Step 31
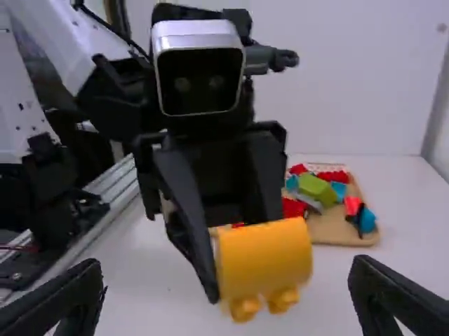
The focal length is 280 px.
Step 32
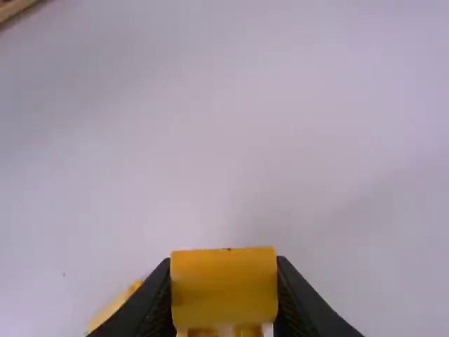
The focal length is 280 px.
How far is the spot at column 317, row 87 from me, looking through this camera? 23.5 cm
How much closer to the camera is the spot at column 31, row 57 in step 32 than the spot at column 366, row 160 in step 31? 46.1 cm
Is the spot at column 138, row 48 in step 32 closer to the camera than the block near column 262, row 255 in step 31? No
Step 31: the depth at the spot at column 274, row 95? 74.4 cm
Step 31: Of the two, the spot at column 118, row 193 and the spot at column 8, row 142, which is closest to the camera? The spot at column 8, row 142
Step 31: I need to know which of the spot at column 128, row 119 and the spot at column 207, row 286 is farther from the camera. The spot at column 128, row 119
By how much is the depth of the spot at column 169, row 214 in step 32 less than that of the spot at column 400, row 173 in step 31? 42.6 cm
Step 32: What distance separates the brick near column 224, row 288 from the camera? 8.1 cm
